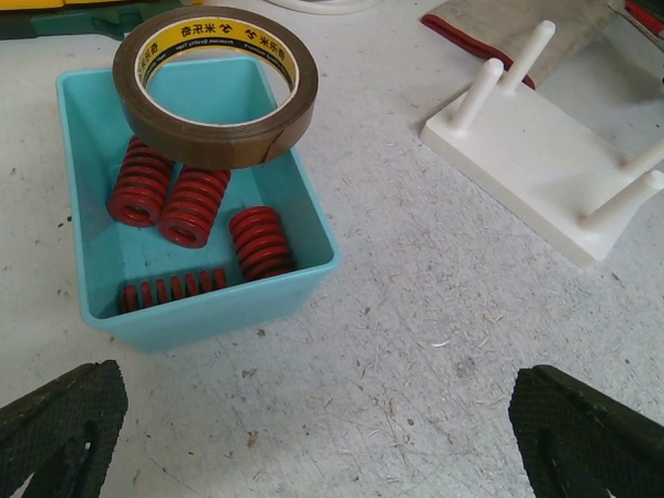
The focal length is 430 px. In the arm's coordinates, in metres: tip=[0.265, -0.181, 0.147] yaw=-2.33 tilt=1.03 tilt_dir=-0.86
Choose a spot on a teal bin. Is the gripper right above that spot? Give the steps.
Teal bin: at (291, 284)
Where the gripper would land: (277, 459)
Gap right in the image ≈ -0.003 m
Gap up in the image ≈ 0.064 m
Image right, in the arm's axes = (cos(yaw), sin(yaw)) = (cos(-2.33), sin(-2.33)) = (-0.688, -0.725)
Image up, in the arm's axes = (-sin(yaw), cos(yaw)) = (0.725, -0.688)
Move = gap right × image right + gap up × image up = -0.003 × (-0.688, -0.725) + 0.064 × (0.725, -0.688) = (0.048, -0.042) m
Target = tip + move = (0.265, -0.181) + (0.048, -0.042) = (0.313, -0.223) m
Distance to move = √(0.048² + (-0.042)²) = 0.064 m
Lined up (within 0.02 m)? 0.064 ≥ 0.02, so no
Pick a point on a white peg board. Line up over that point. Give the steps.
White peg board: at (532, 158)
Where the gripper would land: (277, 459)
Gap right in the image ≈ 0.184 m
Gap up in the image ≈ 0.210 m
Image right, in the arm's axes = (cos(yaw), sin(yaw)) = (cos(-2.33), sin(-2.33)) = (-0.688, -0.725)
Image up, in the arm's axes = (-sin(yaw), cos(yaw)) = (0.725, -0.688)
Move = gap right × image right + gap up × image up = 0.184 × (-0.688, -0.725) + 0.210 × (0.725, -0.688) = (0.026, -0.278) m
Target = tip + move = (0.265, -0.181) + (0.026, -0.278) = (0.291, -0.459) m
Distance to move = √(0.026² + (-0.278)²) = 0.279 m
Lined up already (within 0.02 m)? 0.279 ≥ 0.02, so no
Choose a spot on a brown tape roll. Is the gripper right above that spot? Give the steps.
Brown tape roll: at (216, 87)
Where the gripper would land: (277, 459)
Gap right in the image ≈ -0.052 m
Gap up in the image ≈ 0.192 m
Image right, in the arm's axes = (cos(yaw), sin(yaw)) = (cos(-2.33), sin(-2.33)) = (-0.688, -0.725)
Image up, in the arm's axes = (-sin(yaw), cos(yaw)) = (0.725, -0.688)
Move = gap right × image right + gap up × image up = -0.052 × (-0.688, -0.725) + 0.192 × (0.725, -0.688) = (0.175, -0.094) m
Target = tip + move = (0.265, -0.181) + (0.175, -0.094) = (0.440, -0.275) m
Distance to move = √(0.175² + (-0.094)²) = 0.199 m
Lined up (within 0.02 m)? 0.199 ≥ 0.02, so no
